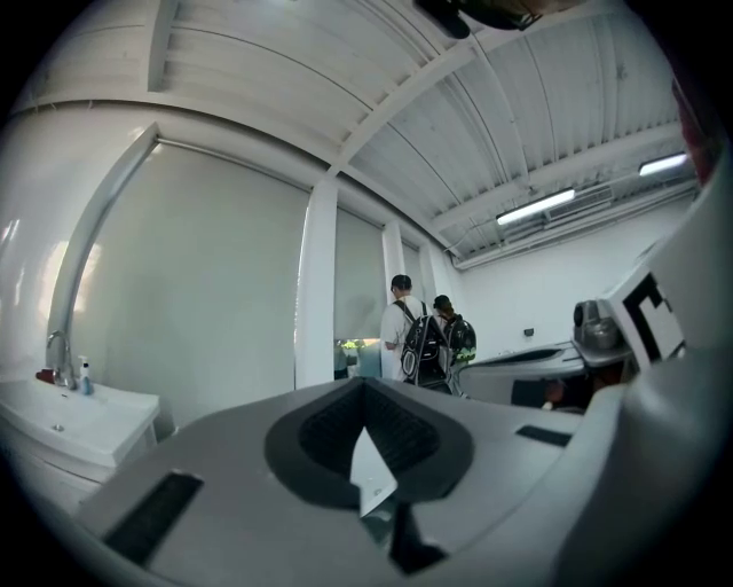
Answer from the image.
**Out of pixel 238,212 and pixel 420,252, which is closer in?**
pixel 238,212

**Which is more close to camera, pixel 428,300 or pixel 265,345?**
pixel 265,345

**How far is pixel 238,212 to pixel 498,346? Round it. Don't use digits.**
three hundred eighty-one centimetres

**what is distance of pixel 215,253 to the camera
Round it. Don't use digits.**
seventy-nine centimetres

